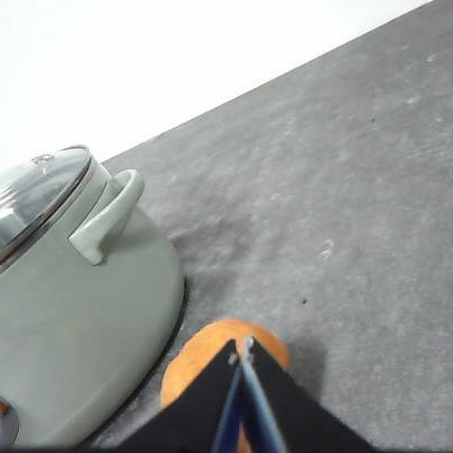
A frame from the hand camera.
[INFO] depth of the pot at (45,324): 296 mm.
[INFO] the pot at (45,324) left or right of hand: Left.
